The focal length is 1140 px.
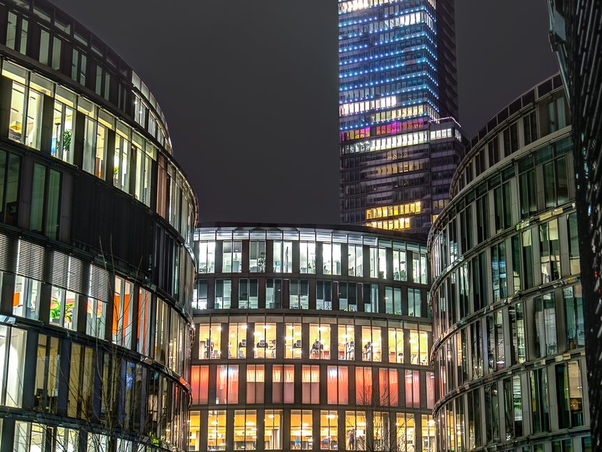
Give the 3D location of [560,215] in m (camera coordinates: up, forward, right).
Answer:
(0.49, 54.49, 12.58)

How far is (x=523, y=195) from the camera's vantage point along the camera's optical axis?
5708 centimetres

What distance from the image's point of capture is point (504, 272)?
195ft

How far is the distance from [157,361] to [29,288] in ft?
38.4

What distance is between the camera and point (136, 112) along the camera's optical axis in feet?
186

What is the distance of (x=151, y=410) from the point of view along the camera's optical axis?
54825 mm

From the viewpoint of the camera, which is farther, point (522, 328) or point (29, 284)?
point (522, 328)

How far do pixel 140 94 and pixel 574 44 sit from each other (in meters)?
51.4

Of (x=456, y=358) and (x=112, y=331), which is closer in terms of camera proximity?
(x=112, y=331)

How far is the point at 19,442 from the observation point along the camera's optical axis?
147 feet

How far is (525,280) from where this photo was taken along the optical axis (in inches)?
2245

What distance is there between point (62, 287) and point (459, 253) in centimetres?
2607

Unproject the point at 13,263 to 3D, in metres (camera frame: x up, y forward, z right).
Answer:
(-1.46, 46.09, -11.40)

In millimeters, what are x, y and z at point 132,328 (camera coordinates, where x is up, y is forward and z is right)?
(-4706, 53310, -7772)

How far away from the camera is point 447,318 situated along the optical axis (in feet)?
226

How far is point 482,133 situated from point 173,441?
23691 mm

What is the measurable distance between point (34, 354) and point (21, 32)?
43.9 ft

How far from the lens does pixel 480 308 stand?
204 feet

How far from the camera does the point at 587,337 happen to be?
8012 mm

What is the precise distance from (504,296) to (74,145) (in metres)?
23.7

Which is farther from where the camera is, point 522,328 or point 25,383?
point 522,328
